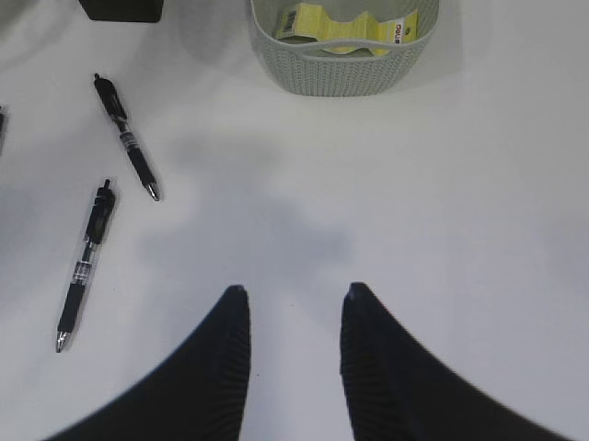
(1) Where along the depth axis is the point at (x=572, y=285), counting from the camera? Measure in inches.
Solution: ~14.7 in.
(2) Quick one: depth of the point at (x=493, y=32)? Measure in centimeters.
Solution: ~45.5 cm.
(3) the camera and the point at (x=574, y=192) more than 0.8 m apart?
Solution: No.
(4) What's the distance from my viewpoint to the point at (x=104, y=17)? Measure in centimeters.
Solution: ~46.4 cm.
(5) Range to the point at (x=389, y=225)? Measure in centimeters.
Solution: ~39.2 cm.
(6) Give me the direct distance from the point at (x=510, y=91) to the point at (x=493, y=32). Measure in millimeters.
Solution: ~68 mm.
